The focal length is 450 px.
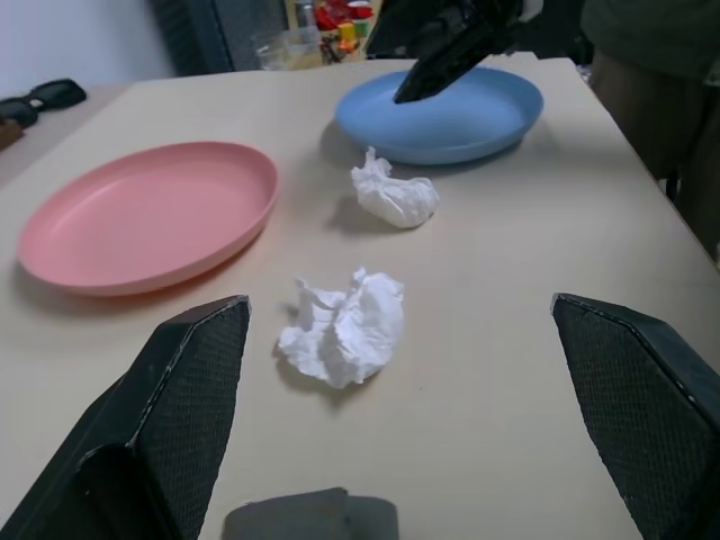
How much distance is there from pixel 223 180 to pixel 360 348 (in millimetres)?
239

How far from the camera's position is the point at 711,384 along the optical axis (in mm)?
62

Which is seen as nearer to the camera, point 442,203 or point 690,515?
point 690,515

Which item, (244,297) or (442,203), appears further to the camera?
(442,203)

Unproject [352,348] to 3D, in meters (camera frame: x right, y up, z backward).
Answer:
(-0.004, -0.036, -0.215)

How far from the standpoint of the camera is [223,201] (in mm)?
363

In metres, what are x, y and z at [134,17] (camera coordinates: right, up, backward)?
(-0.501, 0.570, -0.969)

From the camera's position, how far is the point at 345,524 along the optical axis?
16.8cm

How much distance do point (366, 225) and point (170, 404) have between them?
0.885 feet

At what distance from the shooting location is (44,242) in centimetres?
33.1

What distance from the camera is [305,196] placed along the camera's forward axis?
36.4 centimetres

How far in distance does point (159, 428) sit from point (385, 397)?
16.7 cm

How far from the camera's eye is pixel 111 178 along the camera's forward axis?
0.393 meters

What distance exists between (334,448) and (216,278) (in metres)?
0.151

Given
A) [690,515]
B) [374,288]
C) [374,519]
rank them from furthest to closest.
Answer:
1. [374,288]
2. [374,519]
3. [690,515]

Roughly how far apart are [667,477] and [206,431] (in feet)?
0.235

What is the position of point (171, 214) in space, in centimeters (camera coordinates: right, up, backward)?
(-15.2, 4.8, -35.7)

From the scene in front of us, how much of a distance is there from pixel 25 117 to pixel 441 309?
2.063ft

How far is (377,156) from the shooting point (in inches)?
15.05

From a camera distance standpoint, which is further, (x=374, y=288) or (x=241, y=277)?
(x=241, y=277)

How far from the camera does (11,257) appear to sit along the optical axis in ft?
1.150

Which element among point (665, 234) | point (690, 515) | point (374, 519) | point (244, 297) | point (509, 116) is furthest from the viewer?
point (509, 116)

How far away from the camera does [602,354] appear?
0.265 feet
